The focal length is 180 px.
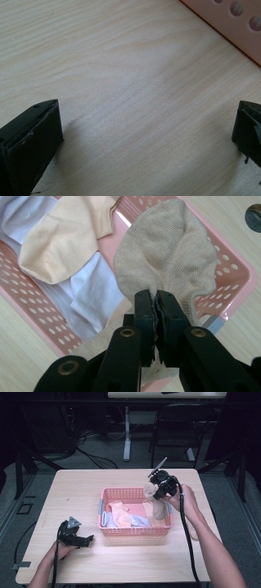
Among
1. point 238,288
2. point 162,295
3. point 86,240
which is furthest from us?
point 86,240

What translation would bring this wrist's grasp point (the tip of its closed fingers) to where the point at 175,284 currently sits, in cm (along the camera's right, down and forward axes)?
(2.0, -1.3, 1.8)

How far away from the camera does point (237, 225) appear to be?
27.8 cm

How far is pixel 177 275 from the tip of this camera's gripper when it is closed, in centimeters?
3.4

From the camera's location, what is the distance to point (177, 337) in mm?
77

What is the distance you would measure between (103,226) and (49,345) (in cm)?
17.7

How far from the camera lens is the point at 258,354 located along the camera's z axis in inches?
10.31

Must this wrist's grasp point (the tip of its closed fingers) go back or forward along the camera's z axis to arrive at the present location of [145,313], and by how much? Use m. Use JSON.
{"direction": "back", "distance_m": 0.030}

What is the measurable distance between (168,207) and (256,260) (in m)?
0.23

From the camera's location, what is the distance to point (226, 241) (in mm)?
189

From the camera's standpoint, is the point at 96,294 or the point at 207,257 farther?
the point at 96,294

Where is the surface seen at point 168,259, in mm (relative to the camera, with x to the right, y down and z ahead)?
(28, -26, 130)

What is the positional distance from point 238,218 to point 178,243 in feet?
0.72

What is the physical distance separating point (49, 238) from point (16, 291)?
0.09m

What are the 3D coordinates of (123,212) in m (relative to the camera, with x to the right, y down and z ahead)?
(-0.010, -0.126, 0.272)

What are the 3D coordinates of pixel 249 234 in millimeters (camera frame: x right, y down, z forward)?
(192, -96, 278)

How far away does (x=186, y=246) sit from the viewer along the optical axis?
130 mm

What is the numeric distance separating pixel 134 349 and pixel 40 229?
233 millimetres

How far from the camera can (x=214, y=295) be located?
0.23 m

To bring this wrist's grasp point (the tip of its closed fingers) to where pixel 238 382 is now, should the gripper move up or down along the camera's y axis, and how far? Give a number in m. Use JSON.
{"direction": "down", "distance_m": 0.017}

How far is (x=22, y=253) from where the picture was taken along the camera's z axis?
224 millimetres

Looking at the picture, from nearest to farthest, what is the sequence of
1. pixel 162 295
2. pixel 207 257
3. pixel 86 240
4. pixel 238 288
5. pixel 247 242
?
pixel 162 295, pixel 207 257, pixel 238 288, pixel 86 240, pixel 247 242

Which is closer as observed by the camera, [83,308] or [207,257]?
[207,257]

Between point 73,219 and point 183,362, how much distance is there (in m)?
0.24

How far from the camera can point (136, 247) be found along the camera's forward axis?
0.14m

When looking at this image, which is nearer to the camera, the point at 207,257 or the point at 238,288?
the point at 207,257

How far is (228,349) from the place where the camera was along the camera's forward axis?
0.858ft
